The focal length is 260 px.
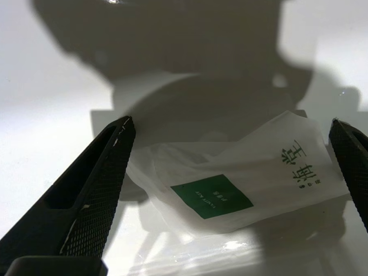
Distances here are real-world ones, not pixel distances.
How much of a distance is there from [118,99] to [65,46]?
0.098ft

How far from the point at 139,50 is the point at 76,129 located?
48 mm

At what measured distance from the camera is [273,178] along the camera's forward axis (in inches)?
4.20

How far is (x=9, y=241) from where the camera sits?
0.224 feet

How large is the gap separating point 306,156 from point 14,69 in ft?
0.416

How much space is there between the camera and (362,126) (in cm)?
11.8

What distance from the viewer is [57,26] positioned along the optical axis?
0.115 m

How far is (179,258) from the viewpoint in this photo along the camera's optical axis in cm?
16.5

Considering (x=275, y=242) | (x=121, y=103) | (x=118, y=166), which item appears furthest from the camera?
(x=275, y=242)

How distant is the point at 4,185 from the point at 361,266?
0.207 m

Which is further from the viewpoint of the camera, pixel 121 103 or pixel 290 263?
pixel 290 263

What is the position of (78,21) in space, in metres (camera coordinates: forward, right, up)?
(0.114, -0.042, 0.047)

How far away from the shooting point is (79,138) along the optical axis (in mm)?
134

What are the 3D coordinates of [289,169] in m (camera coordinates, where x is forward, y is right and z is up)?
(0.103, 0.043, -0.013)

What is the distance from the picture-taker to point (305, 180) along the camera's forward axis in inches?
4.14

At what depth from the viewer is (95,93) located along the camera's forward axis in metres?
0.125

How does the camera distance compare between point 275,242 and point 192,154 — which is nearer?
point 192,154

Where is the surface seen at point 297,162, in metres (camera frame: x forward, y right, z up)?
(0.102, 0.045, -0.010)

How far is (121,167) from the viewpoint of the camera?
0.109m

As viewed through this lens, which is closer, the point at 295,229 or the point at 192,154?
the point at 192,154

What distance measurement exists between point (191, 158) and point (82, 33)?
6.9 cm

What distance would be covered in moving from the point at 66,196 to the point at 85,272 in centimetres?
3.1

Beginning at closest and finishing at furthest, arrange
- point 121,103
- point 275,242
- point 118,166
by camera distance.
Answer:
point 118,166, point 121,103, point 275,242
